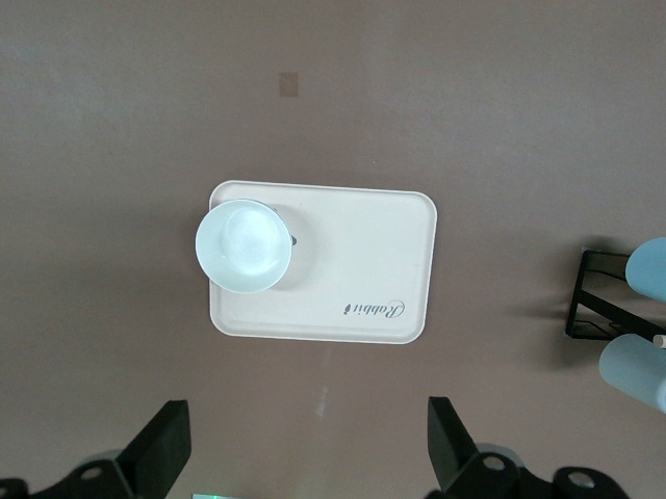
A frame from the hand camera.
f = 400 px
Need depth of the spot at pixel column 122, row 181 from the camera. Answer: 0.536 m
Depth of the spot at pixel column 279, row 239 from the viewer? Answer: 0.526 m
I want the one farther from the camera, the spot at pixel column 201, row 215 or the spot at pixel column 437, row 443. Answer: the spot at pixel column 201, row 215
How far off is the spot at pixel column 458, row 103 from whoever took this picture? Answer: 0.523 m
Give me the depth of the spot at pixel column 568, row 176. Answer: 0.547 m
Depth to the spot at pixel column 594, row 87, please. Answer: 0.523 m
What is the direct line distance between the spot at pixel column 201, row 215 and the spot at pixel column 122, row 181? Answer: 0.113 m
